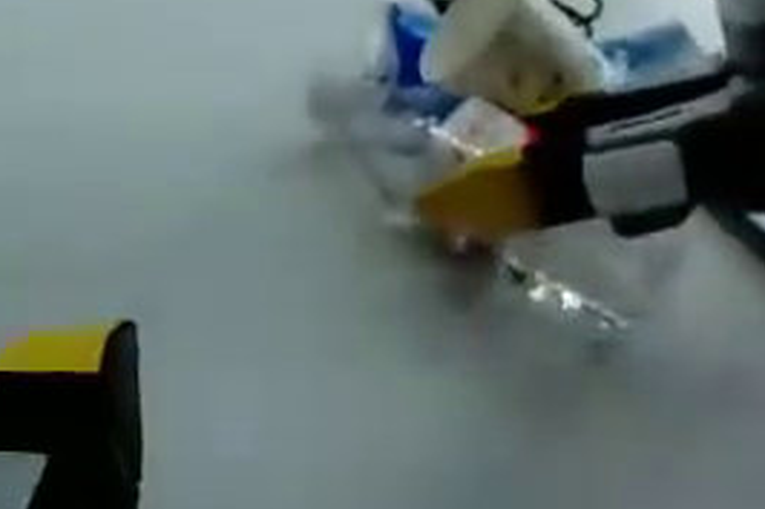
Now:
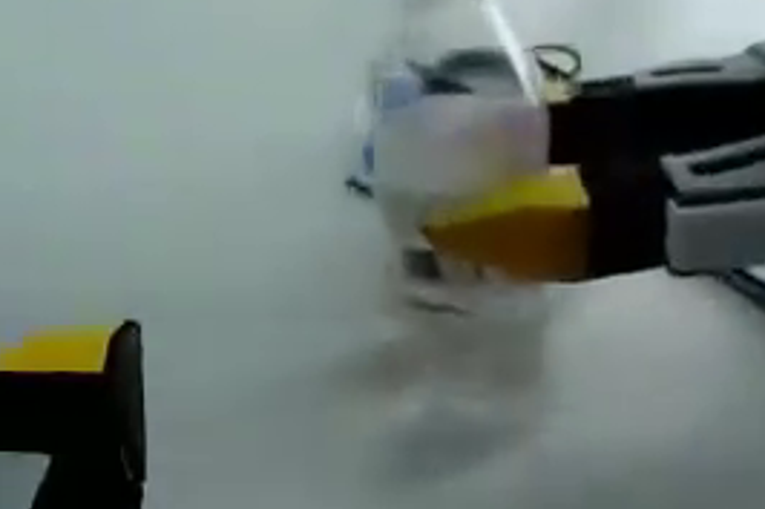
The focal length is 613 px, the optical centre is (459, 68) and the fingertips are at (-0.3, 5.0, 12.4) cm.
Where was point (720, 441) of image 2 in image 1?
[729, 401]
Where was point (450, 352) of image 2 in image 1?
[447, 304]
